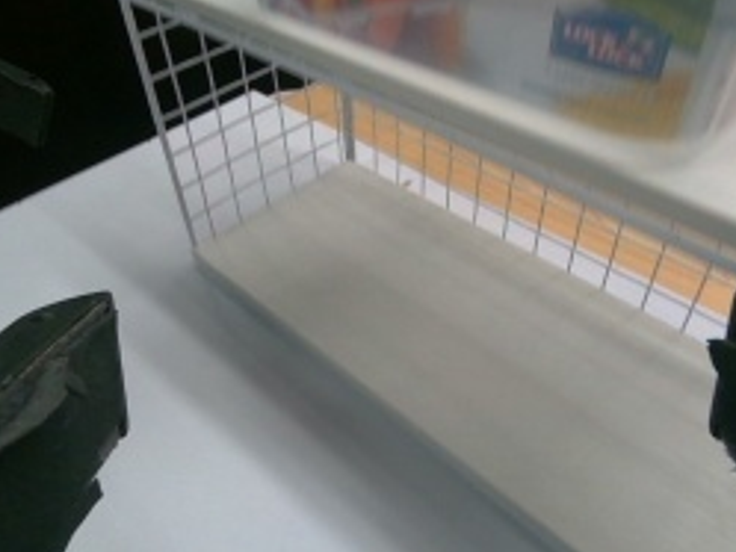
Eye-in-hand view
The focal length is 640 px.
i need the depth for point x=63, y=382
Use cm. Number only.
7.4
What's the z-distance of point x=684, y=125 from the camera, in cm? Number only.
16.5
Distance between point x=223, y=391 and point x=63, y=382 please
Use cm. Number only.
31.1
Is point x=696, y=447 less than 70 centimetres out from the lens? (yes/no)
yes
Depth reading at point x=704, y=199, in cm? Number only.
16.2
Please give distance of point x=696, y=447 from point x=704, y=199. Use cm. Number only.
20.4
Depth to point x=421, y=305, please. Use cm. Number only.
39.9
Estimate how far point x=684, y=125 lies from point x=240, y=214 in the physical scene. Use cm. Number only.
37.5
